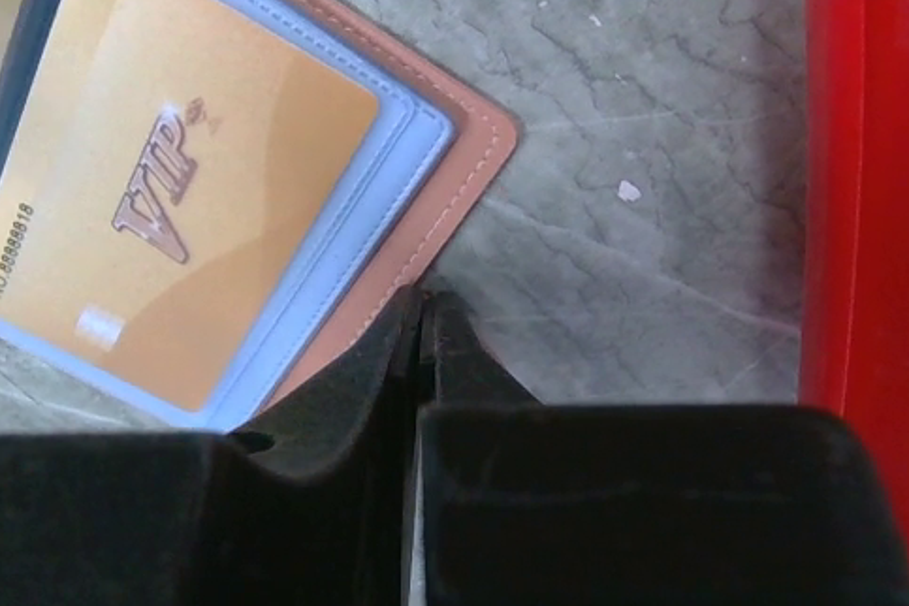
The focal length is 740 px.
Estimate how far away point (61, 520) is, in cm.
3.1
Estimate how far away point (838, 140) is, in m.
0.098
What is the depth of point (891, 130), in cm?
9.2
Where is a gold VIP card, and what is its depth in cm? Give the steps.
Position in the image: (183, 149)
Edges: (24, 111), (289, 262)
Size in pixels = √((289 - 24)² + (262 - 111)²) = 305 px
Actual size ≈ 5.4 cm
Distance from the camera = focal length × actual size / size in pixels = 740 × 5.4 / 305 = 13.1 cm
